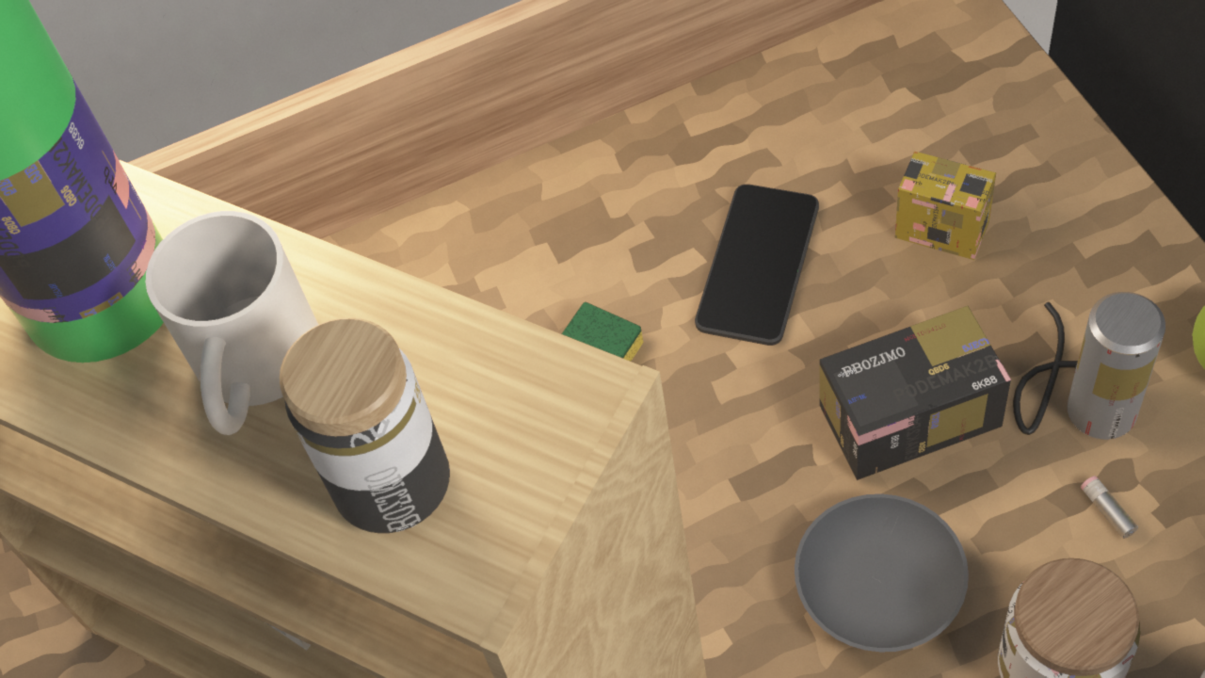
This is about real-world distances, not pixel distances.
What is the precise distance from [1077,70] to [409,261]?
744 mm

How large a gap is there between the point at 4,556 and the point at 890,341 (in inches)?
28.47

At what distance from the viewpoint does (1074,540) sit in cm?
126.5

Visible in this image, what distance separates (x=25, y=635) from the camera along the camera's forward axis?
1.32 metres

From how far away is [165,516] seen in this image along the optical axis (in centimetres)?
101.9

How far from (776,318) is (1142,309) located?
30.2 centimetres

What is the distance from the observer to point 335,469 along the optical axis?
0.78m

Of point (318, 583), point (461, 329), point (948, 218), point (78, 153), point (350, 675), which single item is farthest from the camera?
point (948, 218)

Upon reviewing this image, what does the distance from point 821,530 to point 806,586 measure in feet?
0.15

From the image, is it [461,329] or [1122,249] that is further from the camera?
[1122,249]

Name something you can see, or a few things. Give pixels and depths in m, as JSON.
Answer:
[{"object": "mug", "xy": [221, 285], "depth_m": 0.899}, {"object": "battery", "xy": [1109, 507], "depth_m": 1.262}]

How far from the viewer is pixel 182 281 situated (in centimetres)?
87.2

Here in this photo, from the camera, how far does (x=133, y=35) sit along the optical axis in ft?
9.04

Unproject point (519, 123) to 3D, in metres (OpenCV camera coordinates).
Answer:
(-0.073, -0.189, 1.487)

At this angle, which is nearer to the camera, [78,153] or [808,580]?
[78,153]

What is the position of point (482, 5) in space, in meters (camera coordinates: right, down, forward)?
(-0.192, -0.534, 2.708)

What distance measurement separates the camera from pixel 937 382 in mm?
1266

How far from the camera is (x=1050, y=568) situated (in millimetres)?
1149
